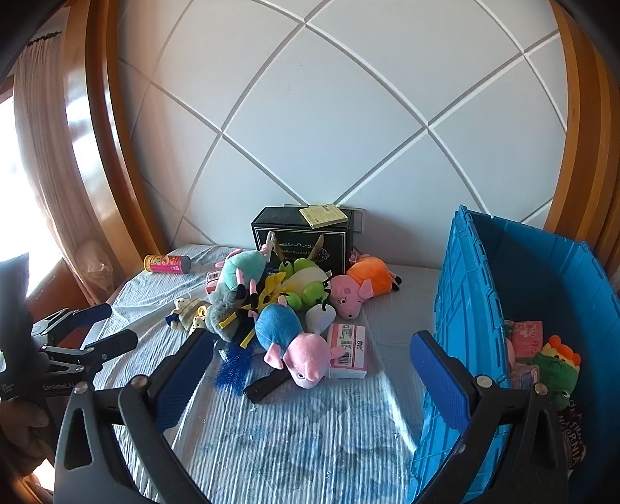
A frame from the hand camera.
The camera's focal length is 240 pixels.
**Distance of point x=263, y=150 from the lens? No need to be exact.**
Looks like 25 inches.

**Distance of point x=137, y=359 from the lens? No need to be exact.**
Looks like 20 inches.

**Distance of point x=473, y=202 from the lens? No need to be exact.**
Looks like 22 inches.

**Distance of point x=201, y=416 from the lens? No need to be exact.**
Looks like 16 inches.

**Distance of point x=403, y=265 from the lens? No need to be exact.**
Looks like 29 inches.

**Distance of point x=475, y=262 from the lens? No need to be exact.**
Looks like 11 inches.

